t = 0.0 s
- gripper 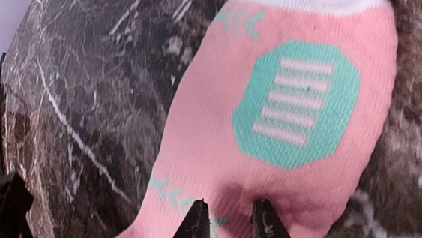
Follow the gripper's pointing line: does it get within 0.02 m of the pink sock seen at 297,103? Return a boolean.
False

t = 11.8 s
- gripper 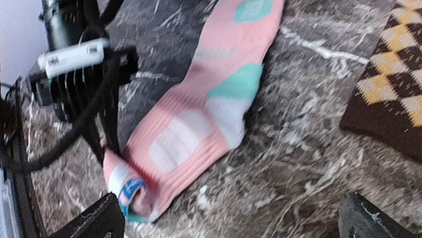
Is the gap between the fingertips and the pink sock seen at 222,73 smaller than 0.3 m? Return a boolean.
True

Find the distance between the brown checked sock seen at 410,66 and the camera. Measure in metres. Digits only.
0.168

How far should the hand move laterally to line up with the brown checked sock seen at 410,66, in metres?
0.141 to the right

